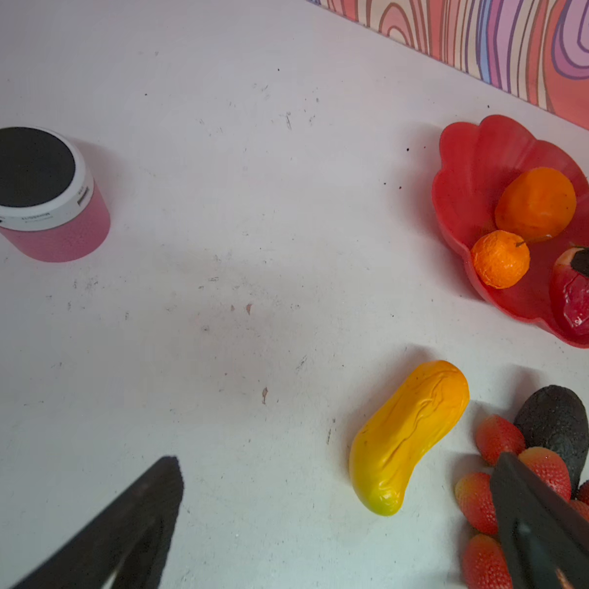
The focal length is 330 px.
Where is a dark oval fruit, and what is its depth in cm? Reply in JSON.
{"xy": [552, 424], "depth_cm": 26.4}
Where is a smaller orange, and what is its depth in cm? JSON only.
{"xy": [500, 250], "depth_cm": 32.1}
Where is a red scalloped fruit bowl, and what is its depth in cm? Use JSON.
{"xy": [487, 152], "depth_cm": 38.6}
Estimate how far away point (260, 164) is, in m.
0.32
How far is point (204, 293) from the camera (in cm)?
25.5
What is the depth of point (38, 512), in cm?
18.2
